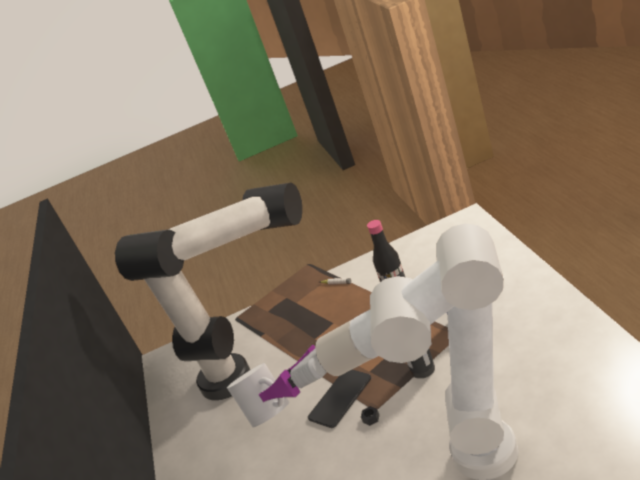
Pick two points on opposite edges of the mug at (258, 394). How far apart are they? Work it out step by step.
True size ≈ 8.2 cm
Edge pixels: (245, 374), (272, 416)
Apparent size = √((272 - 245)² + (416 - 374)²) = 50 px
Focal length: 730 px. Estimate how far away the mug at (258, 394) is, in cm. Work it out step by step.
Depth = focal length · true size / apparent size = 730 · 8.2 / 50 = 119.7 cm
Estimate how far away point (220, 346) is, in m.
1.58
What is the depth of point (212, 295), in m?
3.71
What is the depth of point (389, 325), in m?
1.03
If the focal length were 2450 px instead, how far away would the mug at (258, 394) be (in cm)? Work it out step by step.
Depth = focal length · true size / apparent size = 2450 · 8.2 / 50 = 401.8 cm
